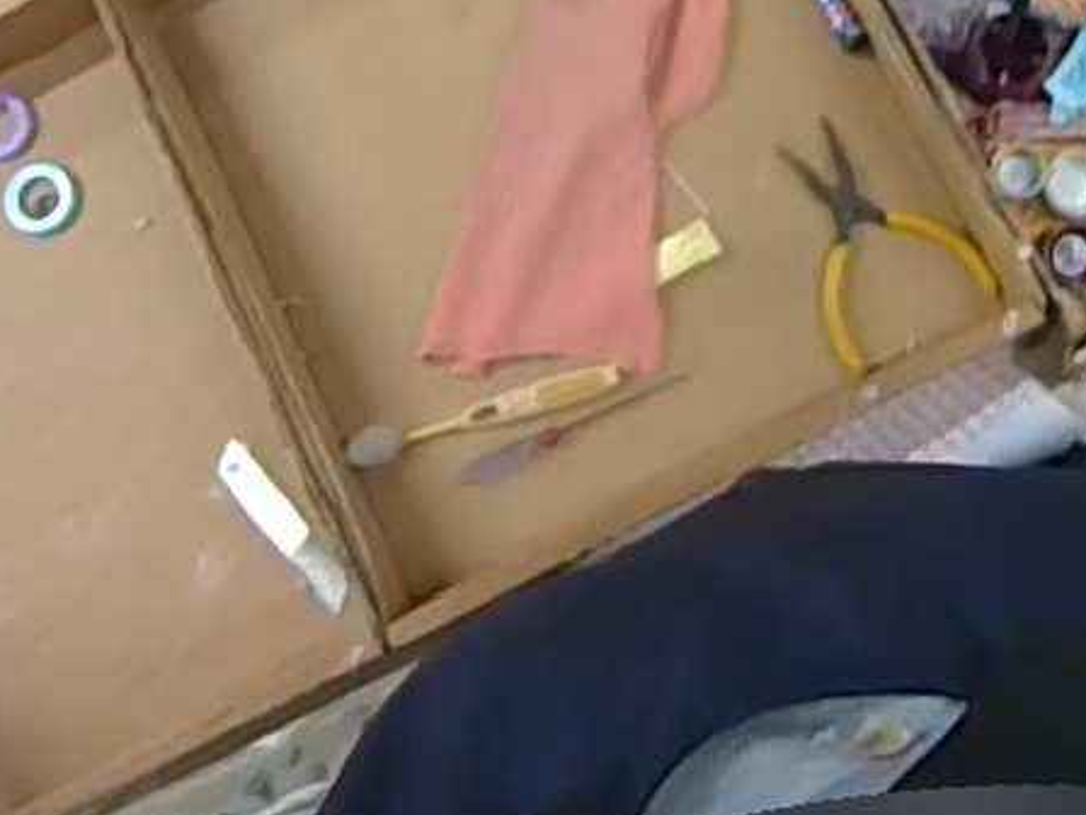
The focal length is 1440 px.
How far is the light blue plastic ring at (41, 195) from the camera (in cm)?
75.6
